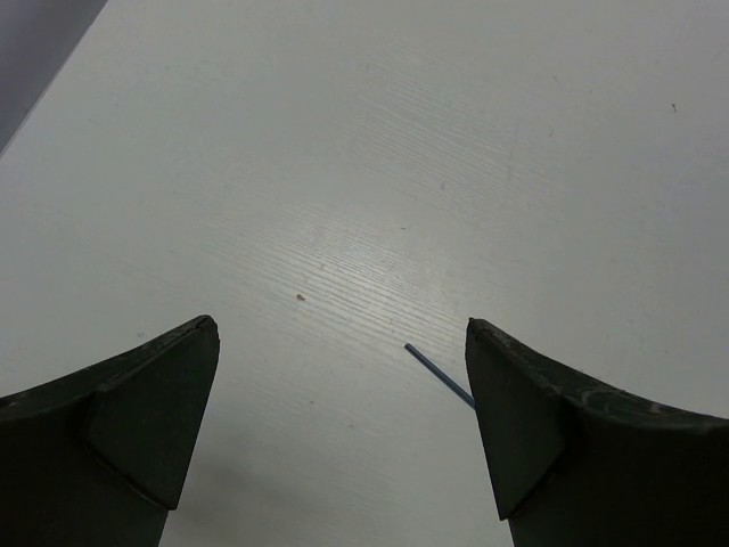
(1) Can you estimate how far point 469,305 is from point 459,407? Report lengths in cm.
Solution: Roughly 8.1 cm in a straight line.
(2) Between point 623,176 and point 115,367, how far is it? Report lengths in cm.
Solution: Close to 45.0 cm.
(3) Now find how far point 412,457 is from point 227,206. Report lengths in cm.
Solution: It comes to 24.2 cm.
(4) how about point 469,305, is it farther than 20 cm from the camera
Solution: Yes
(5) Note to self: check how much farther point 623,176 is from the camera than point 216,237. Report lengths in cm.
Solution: Depth difference is 6.1 cm.
